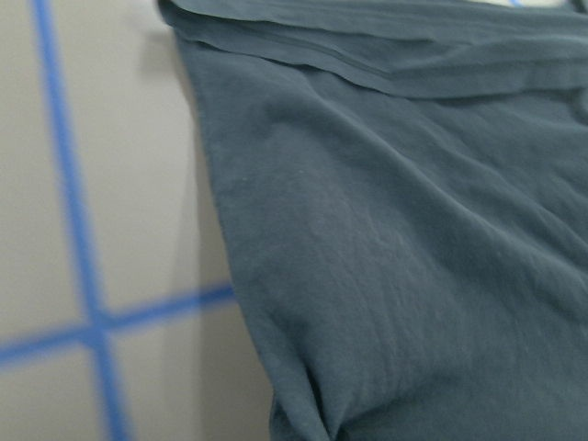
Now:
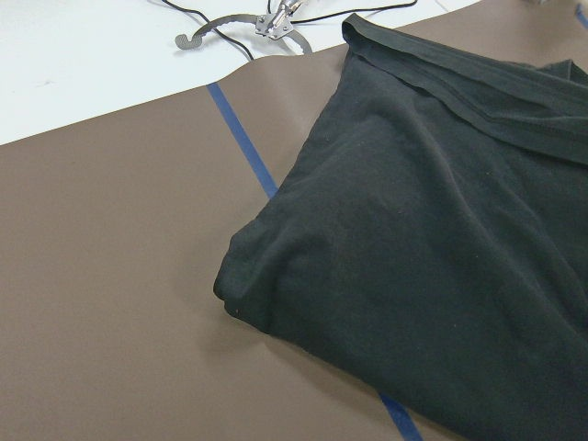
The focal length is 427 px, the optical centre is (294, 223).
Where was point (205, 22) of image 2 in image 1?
out of view
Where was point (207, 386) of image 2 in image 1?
out of view
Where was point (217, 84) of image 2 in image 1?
out of view
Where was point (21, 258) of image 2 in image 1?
out of view
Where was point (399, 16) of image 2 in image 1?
out of view
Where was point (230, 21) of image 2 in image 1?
out of view
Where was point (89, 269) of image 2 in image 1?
out of view
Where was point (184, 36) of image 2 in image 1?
out of view
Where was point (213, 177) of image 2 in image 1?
out of view
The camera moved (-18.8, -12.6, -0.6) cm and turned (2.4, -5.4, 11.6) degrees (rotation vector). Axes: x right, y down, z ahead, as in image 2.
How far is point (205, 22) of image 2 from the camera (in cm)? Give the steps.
Match in image 1: out of view, so can't triangulate
Estimated depth ~ 59.7 cm
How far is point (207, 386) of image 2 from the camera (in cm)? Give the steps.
Match in image 1: out of view, so can't triangulate
Estimated depth ~ 25.4 cm
